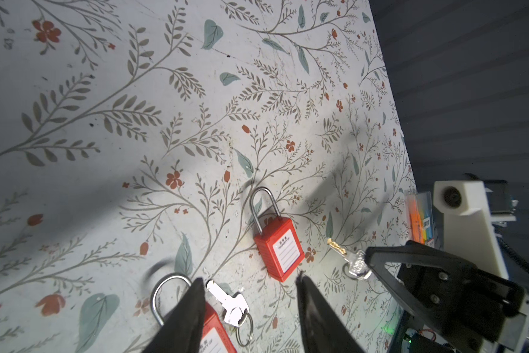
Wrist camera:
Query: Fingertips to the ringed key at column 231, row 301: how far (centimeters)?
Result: Distance from the claw tips to the ringed key at column 231, row 301 is estimated at 11 centimeters.
